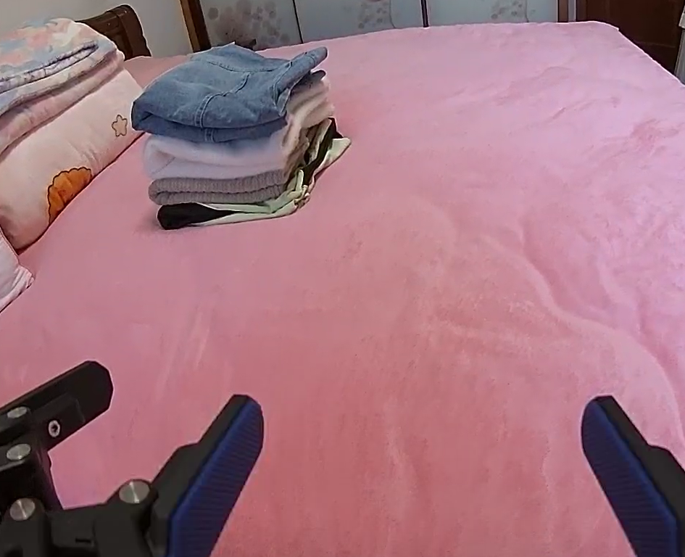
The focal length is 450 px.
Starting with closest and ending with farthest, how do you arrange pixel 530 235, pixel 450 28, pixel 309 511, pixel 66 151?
pixel 309 511 < pixel 530 235 < pixel 66 151 < pixel 450 28

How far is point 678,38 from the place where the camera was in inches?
80.31

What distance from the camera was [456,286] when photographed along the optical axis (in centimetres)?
47.5

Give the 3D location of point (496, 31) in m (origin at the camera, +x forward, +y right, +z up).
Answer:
(1.324, 0.511, 0.879)

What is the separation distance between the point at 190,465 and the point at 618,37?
1.611 metres

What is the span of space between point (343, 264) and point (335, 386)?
0.178m

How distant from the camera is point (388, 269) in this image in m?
0.524

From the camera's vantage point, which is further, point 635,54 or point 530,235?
point 635,54

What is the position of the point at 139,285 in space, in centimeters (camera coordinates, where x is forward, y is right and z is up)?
(62.9, -31.2, -1.1)

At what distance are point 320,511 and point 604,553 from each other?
0.228 meters

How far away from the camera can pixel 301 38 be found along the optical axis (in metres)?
2.271

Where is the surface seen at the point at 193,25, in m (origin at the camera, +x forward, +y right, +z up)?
(2.318, -0.989, 1.532)

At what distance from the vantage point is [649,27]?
2.086 meters

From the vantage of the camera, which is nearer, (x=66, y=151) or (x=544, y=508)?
(x=544, y=508)

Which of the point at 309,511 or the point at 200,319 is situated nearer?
the point at 309,511

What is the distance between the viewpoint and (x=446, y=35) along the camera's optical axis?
1.345m

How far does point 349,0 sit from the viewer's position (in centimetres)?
205.3

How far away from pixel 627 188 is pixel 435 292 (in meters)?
0.336

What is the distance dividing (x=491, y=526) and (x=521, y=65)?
109.2cm

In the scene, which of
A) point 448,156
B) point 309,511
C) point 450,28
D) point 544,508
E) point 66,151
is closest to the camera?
point 544,508

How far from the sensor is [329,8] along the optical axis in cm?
210.8

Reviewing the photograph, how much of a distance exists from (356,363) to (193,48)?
2.660 m

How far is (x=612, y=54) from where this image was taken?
38.39 inches
